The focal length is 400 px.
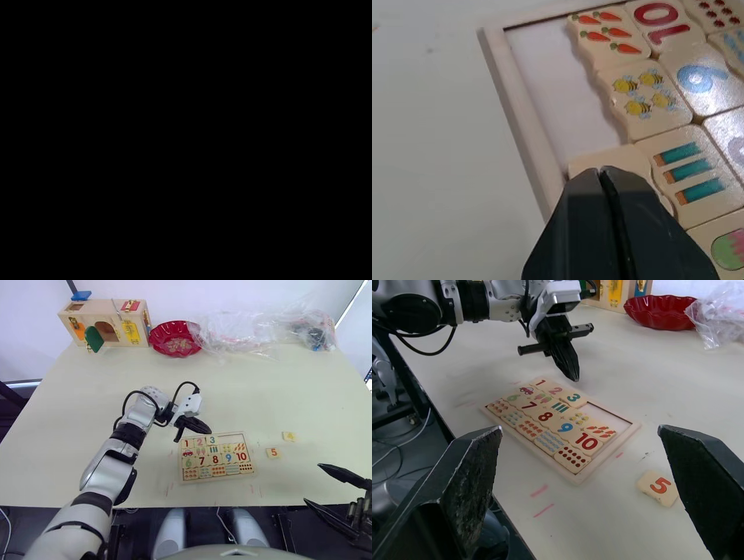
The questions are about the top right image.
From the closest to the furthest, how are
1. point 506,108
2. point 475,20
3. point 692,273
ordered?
point 692,273, point 506,108, point 475,20

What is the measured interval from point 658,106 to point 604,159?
3.3 cm

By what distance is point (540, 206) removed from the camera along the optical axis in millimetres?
134

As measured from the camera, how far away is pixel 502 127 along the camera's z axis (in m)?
0.152

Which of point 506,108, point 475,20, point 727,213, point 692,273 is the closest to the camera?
point 692,273

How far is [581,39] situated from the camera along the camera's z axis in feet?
0.578

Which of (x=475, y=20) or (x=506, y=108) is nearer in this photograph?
(x=506, y=108)

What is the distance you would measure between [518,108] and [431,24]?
2.59 inches

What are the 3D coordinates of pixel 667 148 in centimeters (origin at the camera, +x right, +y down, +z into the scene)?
(4.0, 0.3, 14.5)

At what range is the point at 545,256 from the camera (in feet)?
0.222

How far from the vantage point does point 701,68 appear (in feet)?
0.547

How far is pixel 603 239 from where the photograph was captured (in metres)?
0.068

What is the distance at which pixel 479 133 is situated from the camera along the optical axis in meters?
0.151

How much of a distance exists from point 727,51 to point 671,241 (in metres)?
0.132

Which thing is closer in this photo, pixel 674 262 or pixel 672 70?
pixel 674 262

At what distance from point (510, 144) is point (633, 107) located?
0.164 ft

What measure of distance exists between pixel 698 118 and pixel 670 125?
0.012 metres

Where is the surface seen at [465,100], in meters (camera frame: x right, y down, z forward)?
(-0.037, -0.016, 0.159)

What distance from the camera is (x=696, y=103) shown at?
0.156 metres

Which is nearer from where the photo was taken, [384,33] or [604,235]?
[604,235]

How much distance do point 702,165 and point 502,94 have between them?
0.082 m

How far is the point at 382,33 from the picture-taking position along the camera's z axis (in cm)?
18.0

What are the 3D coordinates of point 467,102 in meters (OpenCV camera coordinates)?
(-0.036, -0.015, 0.159)
